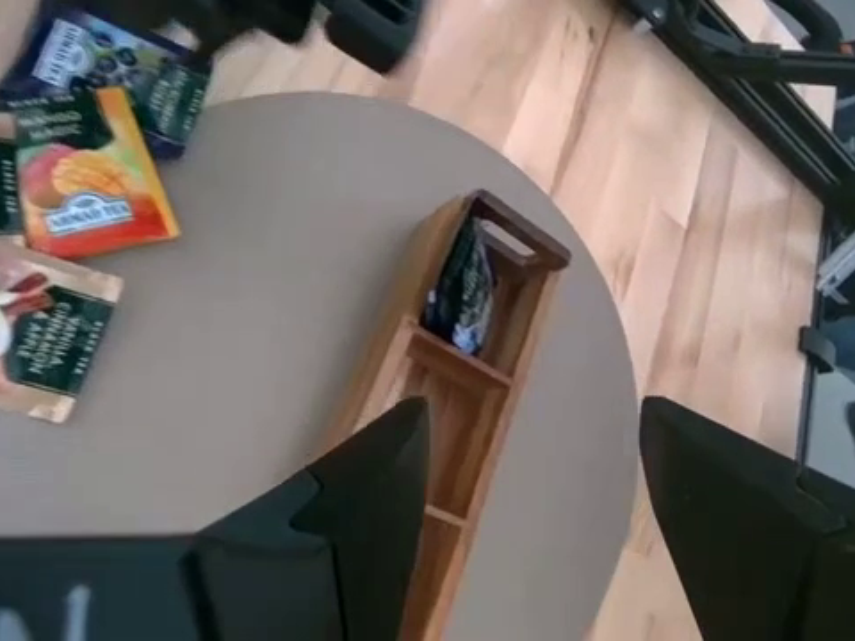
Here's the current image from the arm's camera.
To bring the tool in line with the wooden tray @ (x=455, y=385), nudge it left.
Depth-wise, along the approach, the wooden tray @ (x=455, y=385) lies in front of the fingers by 21cm.
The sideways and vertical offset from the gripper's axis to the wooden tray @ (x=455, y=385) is 3cm to the left and 9cm down.
